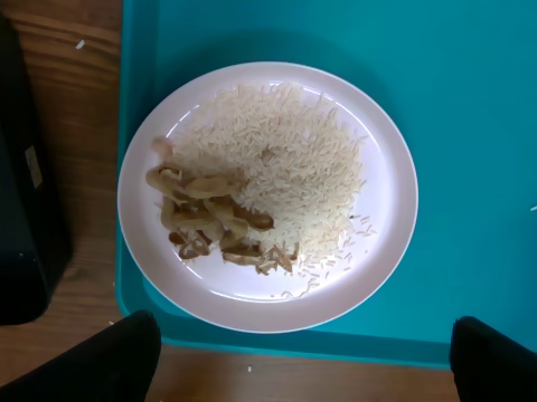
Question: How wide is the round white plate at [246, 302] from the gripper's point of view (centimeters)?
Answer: 18.4 cm

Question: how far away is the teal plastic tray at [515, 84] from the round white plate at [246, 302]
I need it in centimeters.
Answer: 23.4 cm

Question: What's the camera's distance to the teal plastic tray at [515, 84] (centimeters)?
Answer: 22.8 cm

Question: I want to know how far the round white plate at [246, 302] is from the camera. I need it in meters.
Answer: 0.269 m

